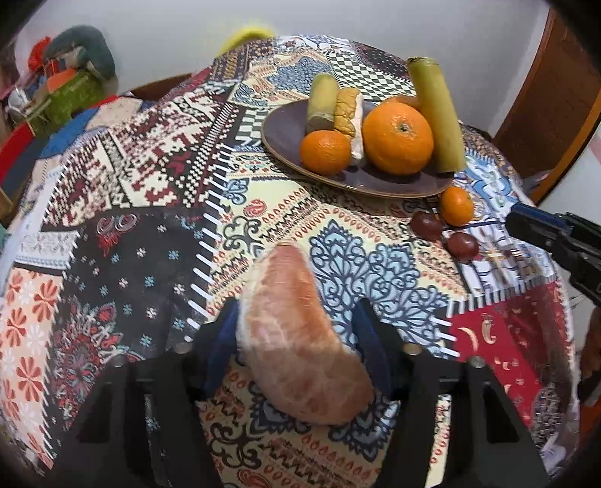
What's the spatial distance between the pink pomelo wedge at pixel x=302, y=333 and the dark purple plate at pixel x=287, y=130? -> roughly 7.3 in
Find the distance between the dark purple plate at pixel x=287, y=130 and the camera. -> About 8.1 in.
which one closer to camera, the pink pomelo wedge at pixel x=302, y=333 or the spot at x=491, y=155? -> That's the pink pomelo wedge at pixel x=302, y=333.
what is distance of the spot at x=171, y=131 to the camera -> The depth is 7.4 in.
Camera distance of the spot at x=370, y=183? -> About 7.0 in.
The spot at x=215, y=79 and the spot at x=380, y=215: which of them is farther from the lens? -> I'd go with the spot at x=215, y=79.
